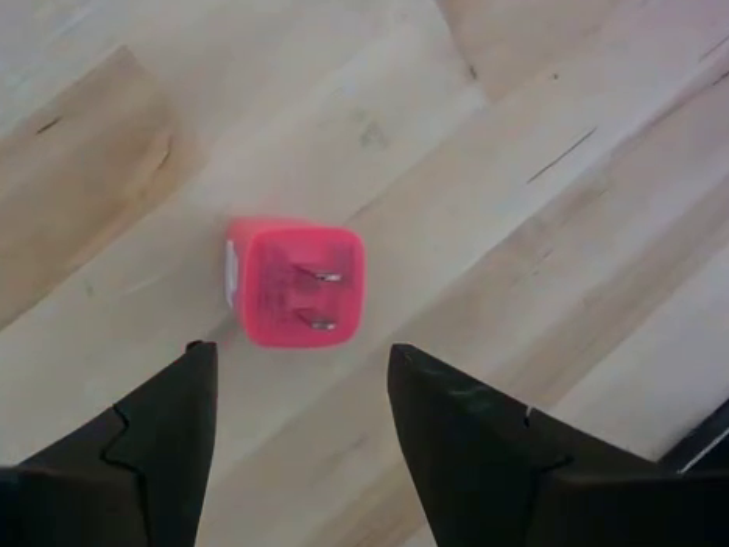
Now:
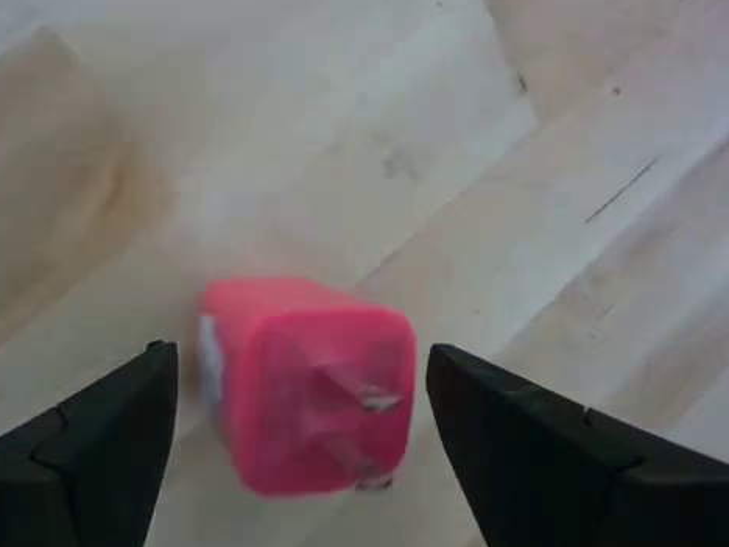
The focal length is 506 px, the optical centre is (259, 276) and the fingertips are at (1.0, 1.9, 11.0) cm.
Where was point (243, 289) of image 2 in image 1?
[253, 221]
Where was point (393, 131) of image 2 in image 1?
[367, 111]
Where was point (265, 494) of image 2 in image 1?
[266, 347]
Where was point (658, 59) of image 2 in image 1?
[594, 51]
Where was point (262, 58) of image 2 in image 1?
[269, 58]
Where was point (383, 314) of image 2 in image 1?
[340, 233]
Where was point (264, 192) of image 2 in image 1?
[270, 155]
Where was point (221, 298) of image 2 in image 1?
[238, 227]
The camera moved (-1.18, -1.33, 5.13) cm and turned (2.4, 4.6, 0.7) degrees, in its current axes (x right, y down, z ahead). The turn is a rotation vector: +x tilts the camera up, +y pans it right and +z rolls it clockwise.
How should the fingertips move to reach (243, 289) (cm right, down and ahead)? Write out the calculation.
Same point in image 1: (253, 221)
Lens distortion: small
Without the rotation = (253, 221) rotated by (-2.4, -4.6, -0.7) degrees = (212, 243)
Shift in y = 243 - 289 = -46 px
Pixels from centre = 243 - 276 = -33 px
Depth = (focal length * move down - pixels from centre * move ahead) / shift = (506 * (-1.33) - (-33) * 5.13) / (-46) = (-672.98 - (-169.29)) / (-46) = -503.69 / (-46) = 10.9 cm
Right of the camera = (x - centre x) * depth / focal length = (243 - 259) * 10.9 / 506 = -0.3 cm
Down from the camera = (y - centre y) * depth / focal length = (289 - 276) * 10.9 / 506 = 0.3 cm
From the fingertips = (right, down, depth) - fingertips = (-0.3, 0.3, 10.9) - (1.0, 1.9, 11.0) = (-1.3, -1.6, -0.1) cm
Between the fingers? maybe
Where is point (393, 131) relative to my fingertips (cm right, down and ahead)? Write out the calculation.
Same point in image 1: (367, 111)
Lens distortion: small
Without the rotation = (367, 111) rotated by (-2.4, -4.6, -0.7) degrees = (322, 135)
Shift in x = 322 - 393 = -71 px
Pixels from centre = 322 - 259 = 63 px
Depth = (focal length * move right - pixels from centre * move ahead) / shift = (506 * (-1.18) - 63 * 5.13) / (-71) = (-597.08 - 323.19) / (-71) = -920.27 / (-71) = 13.0 cm
Right of the camera = (x - centre x) * depth / focal length = (393 - 259) * 13.0 / 506 = 3.4 cm
Down from the camera = (y - centre y) * depth / focal length = (131 - 276) * 13.0 / 506 = -3.7 cm
From the fingertips = (right, down, depth) - fingertips = (3.4, -3.7, 13.0) - (1.0, 1.9, 11.0) = (2.4, -5.6, 2.0) cm
Between the fingers? no
